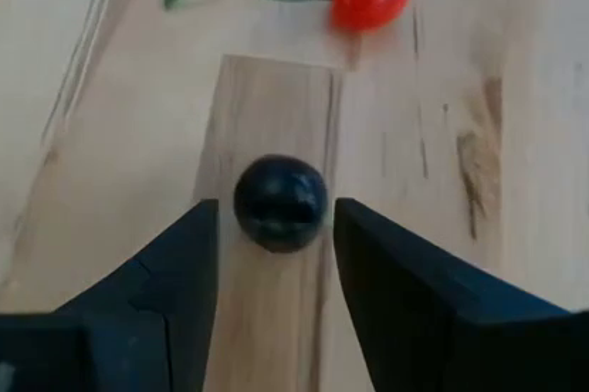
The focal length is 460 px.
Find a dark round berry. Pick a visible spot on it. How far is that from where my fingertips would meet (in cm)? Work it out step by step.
Where the fingertips would meet: pixel (283, 218), depth ~ 10.9 cm
Dark round berry: pixel (280, 202), depth ~ 11.7 cm
Forward = object depth - fingertip depth = 11.7 - 10.9 = 0.8 cm
Right of the fingertips ~ 0.0 cm
Down from the fingertips ~ -0.3 cm
Straight-line distance = sqrt(forward**2 + right**2 + down**2) = sqrt(0.8**2 + 0.0**2 + (-0.3)**2) = 0.9 cm
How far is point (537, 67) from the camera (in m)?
0.142
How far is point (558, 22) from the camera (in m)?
0.147
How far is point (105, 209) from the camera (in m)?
0.136
